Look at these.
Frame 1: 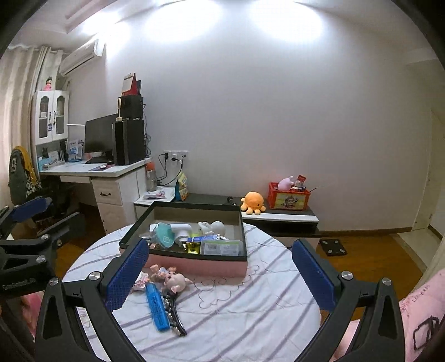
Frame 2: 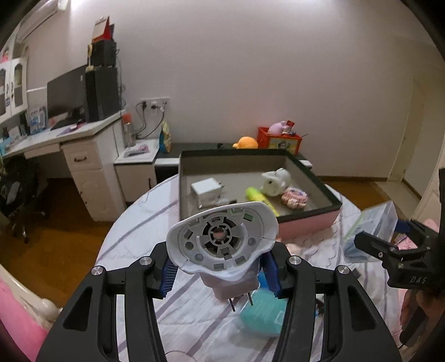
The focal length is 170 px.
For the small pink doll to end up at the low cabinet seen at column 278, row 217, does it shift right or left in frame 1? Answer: right
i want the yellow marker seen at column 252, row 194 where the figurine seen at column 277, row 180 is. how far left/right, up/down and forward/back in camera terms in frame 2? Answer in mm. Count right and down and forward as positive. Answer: 48, -27, -9
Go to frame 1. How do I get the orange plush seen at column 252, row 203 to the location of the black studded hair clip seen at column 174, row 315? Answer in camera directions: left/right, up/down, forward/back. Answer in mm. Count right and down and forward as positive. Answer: -319, 112, -1026
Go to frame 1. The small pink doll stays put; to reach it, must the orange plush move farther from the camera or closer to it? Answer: closer
